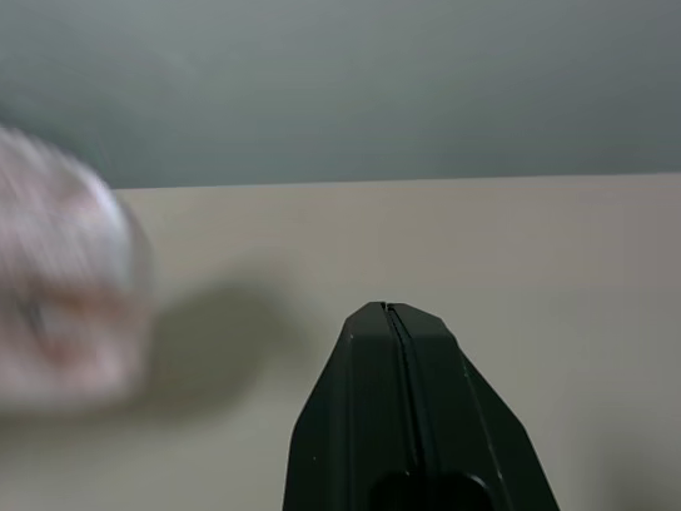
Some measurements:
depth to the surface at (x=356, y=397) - 64 millimetres
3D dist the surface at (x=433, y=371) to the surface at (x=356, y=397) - 12 millimetres
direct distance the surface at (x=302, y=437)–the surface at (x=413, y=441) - 15 millimetres
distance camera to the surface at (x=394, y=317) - 83 millimetres
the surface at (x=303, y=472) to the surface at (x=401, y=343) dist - 24 millimetres
